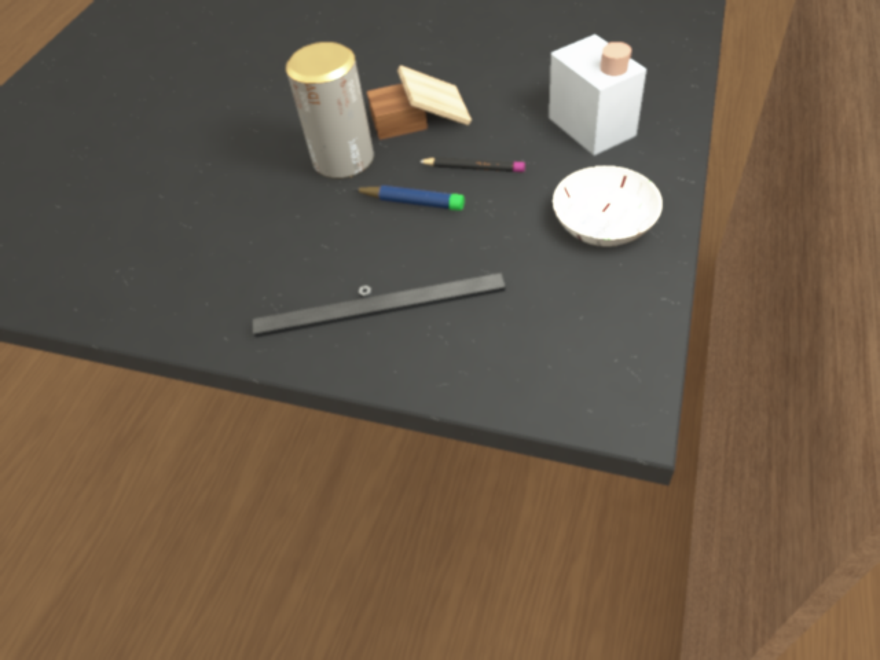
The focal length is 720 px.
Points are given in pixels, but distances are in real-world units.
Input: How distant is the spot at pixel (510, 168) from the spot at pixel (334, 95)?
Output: 19.0 cm
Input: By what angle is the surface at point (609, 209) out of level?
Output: 0°
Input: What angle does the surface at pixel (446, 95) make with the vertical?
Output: 56°
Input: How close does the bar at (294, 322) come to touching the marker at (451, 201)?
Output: 9.4 cm
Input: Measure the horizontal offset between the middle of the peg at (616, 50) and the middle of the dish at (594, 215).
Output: 12.9 cm
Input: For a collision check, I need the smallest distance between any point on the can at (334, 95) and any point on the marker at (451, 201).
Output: 2.4 cm
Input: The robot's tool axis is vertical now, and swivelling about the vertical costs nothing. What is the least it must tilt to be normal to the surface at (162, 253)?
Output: 0°
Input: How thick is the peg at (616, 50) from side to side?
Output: 2.8 cm
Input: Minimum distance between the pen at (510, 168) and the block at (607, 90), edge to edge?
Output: 7.0 cm
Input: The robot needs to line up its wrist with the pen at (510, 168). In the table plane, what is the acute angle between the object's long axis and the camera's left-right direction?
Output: 11°
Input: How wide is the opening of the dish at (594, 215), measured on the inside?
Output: 9.6 cm
